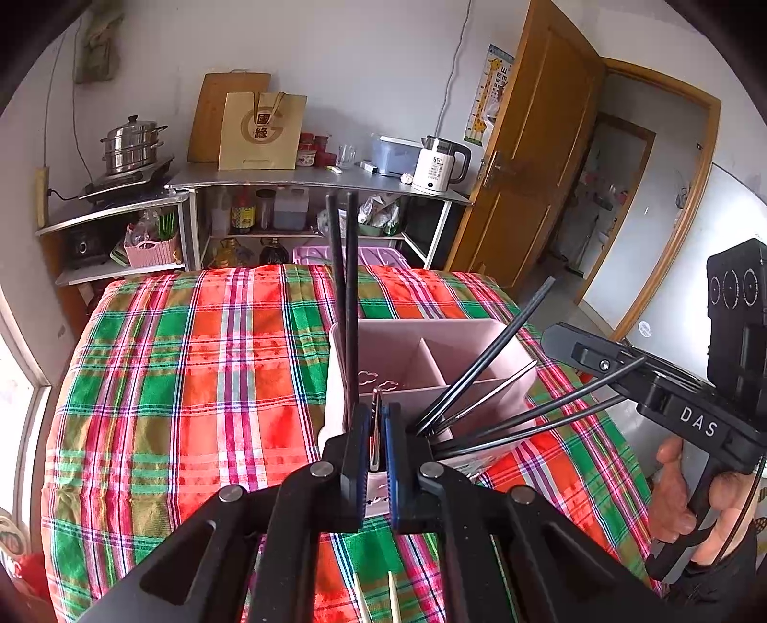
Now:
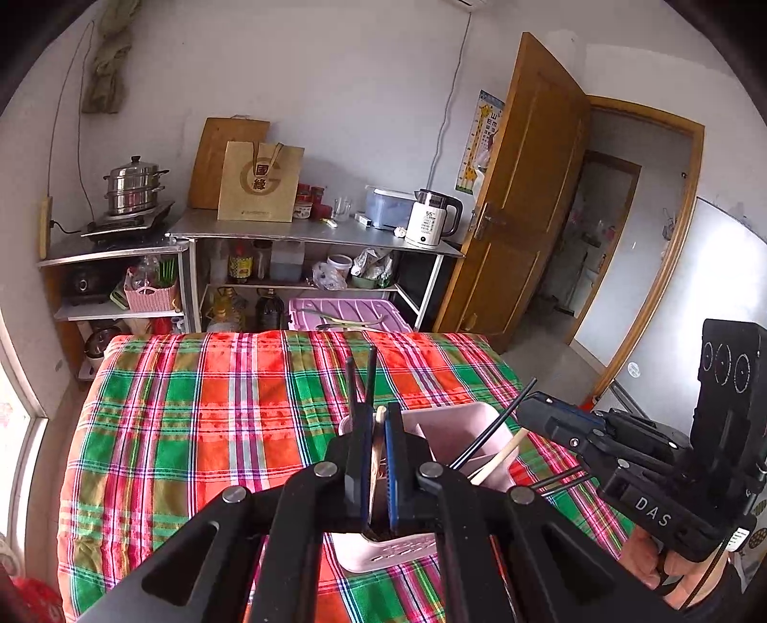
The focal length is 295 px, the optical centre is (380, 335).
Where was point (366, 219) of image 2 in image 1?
[371, 166]
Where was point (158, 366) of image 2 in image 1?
[150, 304]
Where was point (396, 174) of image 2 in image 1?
[402, 125]
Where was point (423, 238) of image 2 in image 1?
[430, 184]
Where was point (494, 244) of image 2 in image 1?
[504, 193]
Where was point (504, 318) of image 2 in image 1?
[513, 271]
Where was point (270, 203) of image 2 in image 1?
[272, 151]
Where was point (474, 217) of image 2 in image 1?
[483, 166]
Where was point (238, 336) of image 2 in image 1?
[235, 270]
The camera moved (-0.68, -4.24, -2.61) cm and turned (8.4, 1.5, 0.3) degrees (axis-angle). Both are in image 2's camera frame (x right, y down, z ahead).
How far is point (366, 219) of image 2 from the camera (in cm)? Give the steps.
Match in image 1: (371, 166)
Lens distortion: too large to triangulate
Depth by eye ≈ 132.4 cm
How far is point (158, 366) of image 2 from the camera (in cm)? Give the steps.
Match in image 1: (150, 304)
Lens distortion: too large to triangulate
Depth by eye ≈ 35.3 cm
